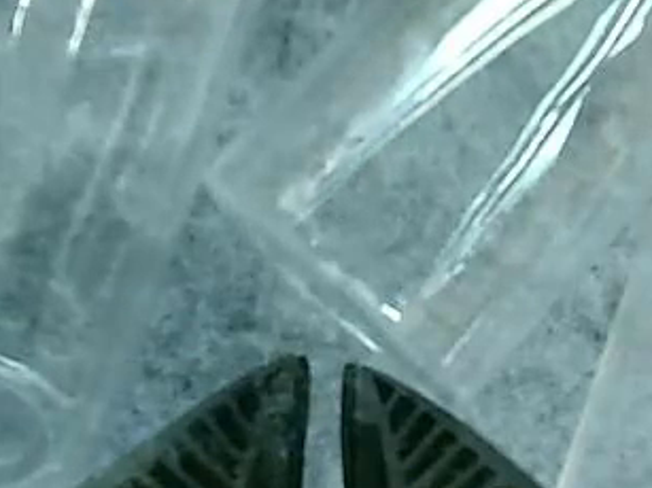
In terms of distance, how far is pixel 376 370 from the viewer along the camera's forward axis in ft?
0.432

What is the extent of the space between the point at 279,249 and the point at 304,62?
27 millimetres

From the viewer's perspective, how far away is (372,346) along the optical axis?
5.28 inches

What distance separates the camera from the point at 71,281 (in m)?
0.133

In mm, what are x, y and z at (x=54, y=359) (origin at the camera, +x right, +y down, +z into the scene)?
(-36, 15, 133)

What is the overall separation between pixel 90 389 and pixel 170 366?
0.43 inches

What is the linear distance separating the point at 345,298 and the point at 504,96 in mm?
37

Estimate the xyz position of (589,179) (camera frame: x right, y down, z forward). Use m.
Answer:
(0.038, -0.009, 0.137)

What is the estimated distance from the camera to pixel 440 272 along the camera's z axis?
0.443ft

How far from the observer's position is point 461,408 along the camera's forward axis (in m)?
0.134

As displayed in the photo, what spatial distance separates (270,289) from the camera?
0.440 feet

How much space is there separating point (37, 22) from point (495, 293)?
7.5 centimetres

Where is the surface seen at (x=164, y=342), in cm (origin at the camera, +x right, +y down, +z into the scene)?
(-2.2, 1.3, 13.3)

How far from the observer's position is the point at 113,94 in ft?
0.445

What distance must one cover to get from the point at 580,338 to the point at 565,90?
0.036 metres

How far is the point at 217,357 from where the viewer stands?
13.3cm

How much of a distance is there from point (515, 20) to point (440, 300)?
4.3 centimetres

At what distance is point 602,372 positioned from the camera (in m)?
0.135
